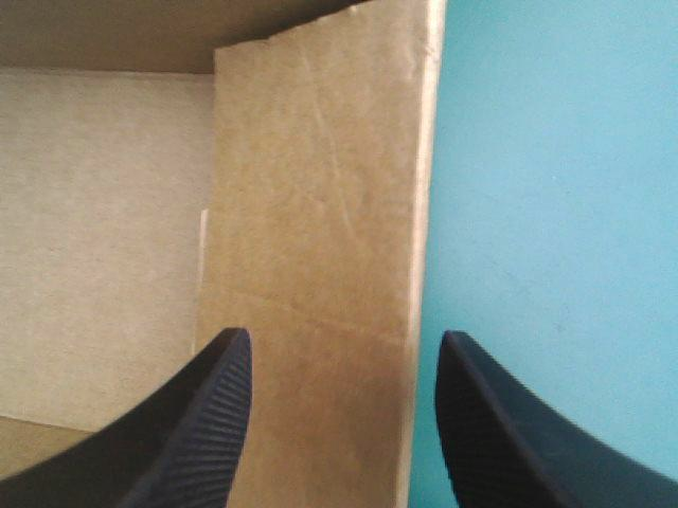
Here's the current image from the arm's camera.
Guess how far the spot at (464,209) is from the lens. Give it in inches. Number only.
10
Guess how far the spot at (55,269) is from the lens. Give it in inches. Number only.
11
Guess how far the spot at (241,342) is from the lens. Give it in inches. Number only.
4
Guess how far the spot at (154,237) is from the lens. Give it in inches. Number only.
11
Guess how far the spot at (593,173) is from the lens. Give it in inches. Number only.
10
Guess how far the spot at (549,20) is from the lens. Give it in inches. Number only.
10
